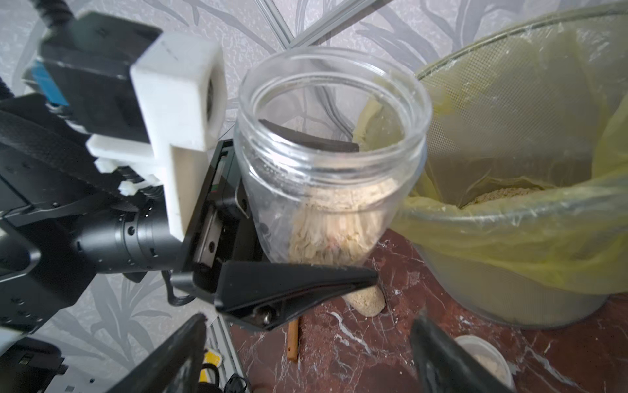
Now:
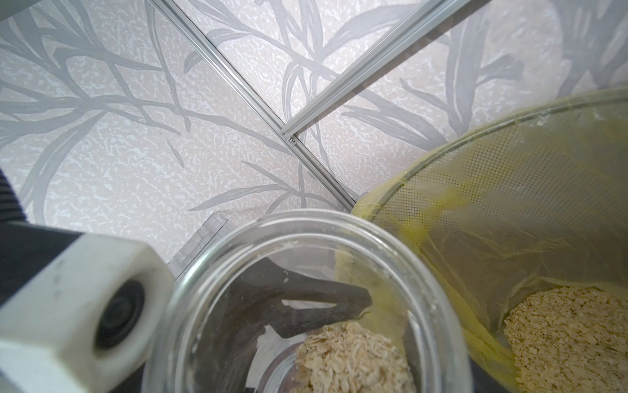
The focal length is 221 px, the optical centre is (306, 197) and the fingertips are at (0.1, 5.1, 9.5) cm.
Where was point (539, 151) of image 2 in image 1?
[516, 62]
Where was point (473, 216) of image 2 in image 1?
[456, 122]
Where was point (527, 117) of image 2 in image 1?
[516, 30]
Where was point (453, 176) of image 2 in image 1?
[449, 84]
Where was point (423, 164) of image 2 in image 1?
[429, 69]
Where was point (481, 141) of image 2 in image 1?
[478, 52]
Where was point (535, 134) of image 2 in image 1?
[517, 46]
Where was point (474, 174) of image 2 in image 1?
[465, 83]
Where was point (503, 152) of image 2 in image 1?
[490, 63]
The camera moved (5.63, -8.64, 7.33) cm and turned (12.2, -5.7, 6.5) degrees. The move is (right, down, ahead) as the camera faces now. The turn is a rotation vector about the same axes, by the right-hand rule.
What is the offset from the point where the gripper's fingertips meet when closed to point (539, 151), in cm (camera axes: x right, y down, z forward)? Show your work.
Match in image 1: (516, 62)
Lens distortion: small, but non-square pixels can throw off triangulation
Depth by eye ≈ 19.8 cm
Right of the camera ≈ 21.0 cm
Down from the camera ≈ -3.9 cm
From the fingertips = (right, down, depth) − fingertips = (21.0, -3.9, 19.8) − (0.1, 5.1, 9.5) = (20.9, -9.0, 10.3) cm
Between the fingers? no
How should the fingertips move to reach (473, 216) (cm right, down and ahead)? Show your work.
Match in image 1: (456, 122)
Lens distortion: small, but non-square pixels can throw off triangulation
Depth by eye ≈ 26.9 cm
Right of the camera ≈ 20.3 cm
Down from the camera ≈ 2.1 cm
From the fingertips = (right, down, depth) − fingertips = (20.3, 2.1, 26.9) − (0.1, 5.1, 9.5) = (20.2, -3.0, 17.4) cm
Between the fingers? no
